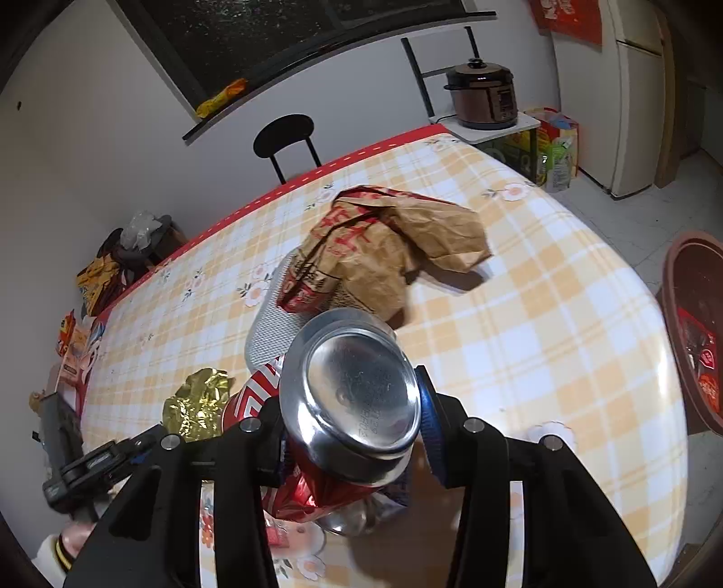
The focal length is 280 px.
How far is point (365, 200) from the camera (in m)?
0.218
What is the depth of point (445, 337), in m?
0.206
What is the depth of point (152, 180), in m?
0.996
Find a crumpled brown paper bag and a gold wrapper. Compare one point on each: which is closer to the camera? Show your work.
Crumpled brown paper bag: pixel (398, 244), depth ≈ 21.9 cm
Gold wrapper: pixel (198, 402), depth ≈ 24.4 cm
Depths: 21.9 < 24.4
Closer: crumpled brown paper bag
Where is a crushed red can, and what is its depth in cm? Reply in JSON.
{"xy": [348, 385], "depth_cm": 8.8}
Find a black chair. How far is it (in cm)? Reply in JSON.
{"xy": [284, 135], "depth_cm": 82.0}
